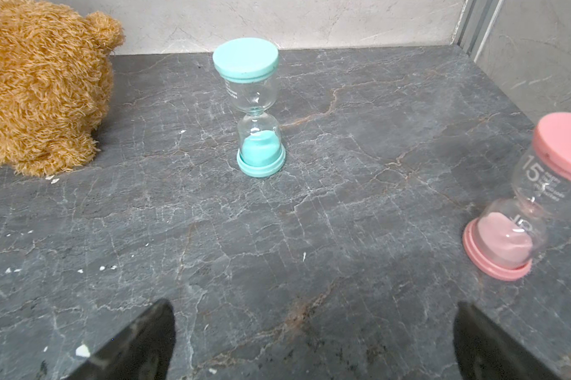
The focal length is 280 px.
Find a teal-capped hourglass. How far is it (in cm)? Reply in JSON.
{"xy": [247, 57], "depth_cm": 18.9}
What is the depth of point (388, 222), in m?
0.221
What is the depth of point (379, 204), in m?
0.232
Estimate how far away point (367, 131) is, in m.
0.292
